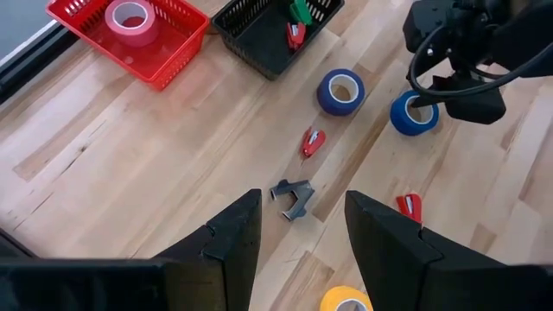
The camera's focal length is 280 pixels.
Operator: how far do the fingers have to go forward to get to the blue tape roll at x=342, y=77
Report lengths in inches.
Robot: around 12.9 inches
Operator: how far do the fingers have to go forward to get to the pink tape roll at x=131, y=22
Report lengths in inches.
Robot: around 13.1 inches
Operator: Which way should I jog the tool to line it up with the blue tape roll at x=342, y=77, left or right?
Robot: right
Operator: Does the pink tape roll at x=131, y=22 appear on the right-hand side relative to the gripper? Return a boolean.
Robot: false
